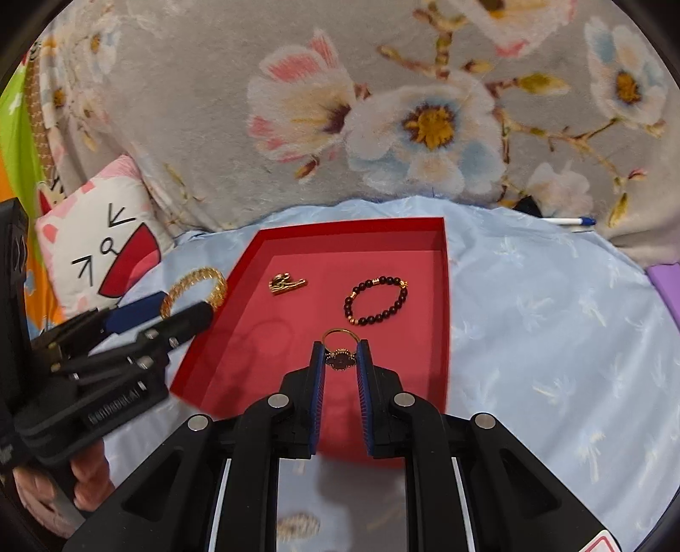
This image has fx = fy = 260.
**Question:** Camera distance of the point at (x=247, y=132) in centimeters? Just the number.
**Answer:** 33.7

**Question:** Estimate the distance between the camera and the point at (x=418, y=290). Give it in centimeters. Just the number.
**Answer:** 27.1

**Question:** 77 cm — is the point at (x=347, y=165) closer than that to the camera? Yes or no?
**Answer:** yes

